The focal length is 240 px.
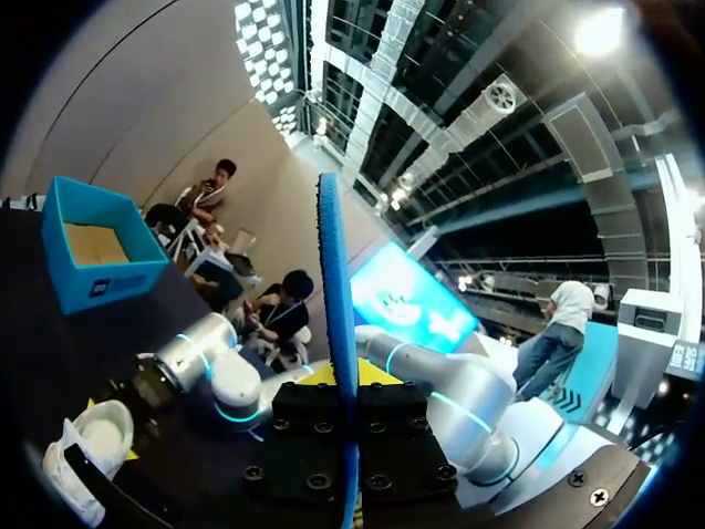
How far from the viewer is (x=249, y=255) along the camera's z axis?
2.180 metres

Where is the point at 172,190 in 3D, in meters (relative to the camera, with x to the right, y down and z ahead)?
(-1.843, -0.768, 1.787)

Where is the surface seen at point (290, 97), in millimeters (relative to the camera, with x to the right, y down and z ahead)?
(-1743, -4744, 5257)

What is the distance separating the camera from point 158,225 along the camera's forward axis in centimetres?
165.4

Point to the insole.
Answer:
(339,332)

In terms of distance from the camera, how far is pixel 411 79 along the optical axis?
11.143ft

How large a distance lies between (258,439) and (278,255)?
6.207 ft

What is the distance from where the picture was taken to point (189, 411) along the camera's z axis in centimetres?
36.6

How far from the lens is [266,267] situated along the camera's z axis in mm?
2185

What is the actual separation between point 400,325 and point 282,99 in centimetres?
649.7

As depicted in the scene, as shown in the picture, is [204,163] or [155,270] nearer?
[155,270]

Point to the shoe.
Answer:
[106,432]

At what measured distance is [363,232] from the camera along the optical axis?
7.657ft

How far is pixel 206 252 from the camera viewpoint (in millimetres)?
1389

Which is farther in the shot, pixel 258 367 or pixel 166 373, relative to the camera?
pixel 258 367

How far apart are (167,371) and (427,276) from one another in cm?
180.2

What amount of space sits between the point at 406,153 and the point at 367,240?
4290mm

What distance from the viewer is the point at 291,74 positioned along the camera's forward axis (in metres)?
4.560

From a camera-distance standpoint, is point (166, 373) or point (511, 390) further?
point (166, 373)
